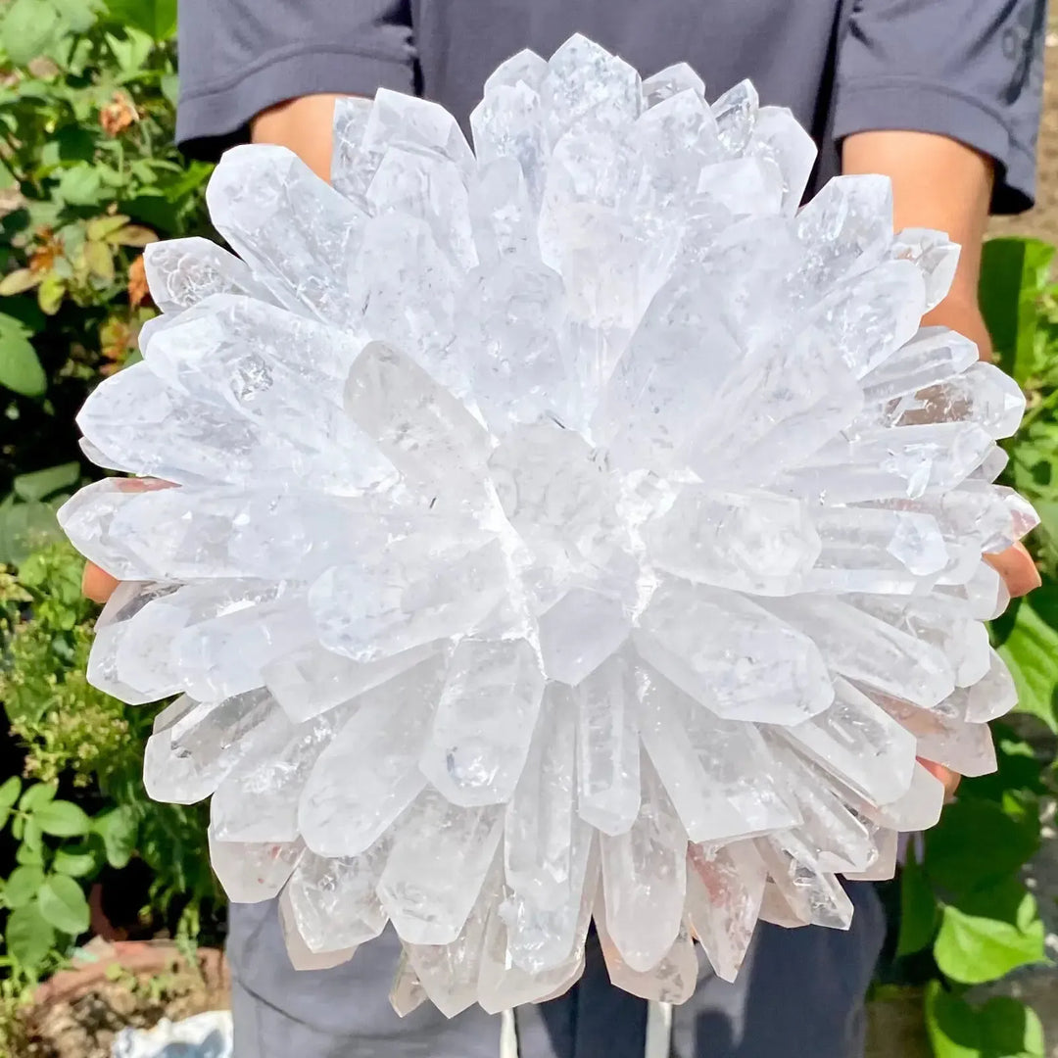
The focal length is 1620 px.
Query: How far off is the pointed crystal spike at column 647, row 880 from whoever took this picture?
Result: Close to 502 mm.
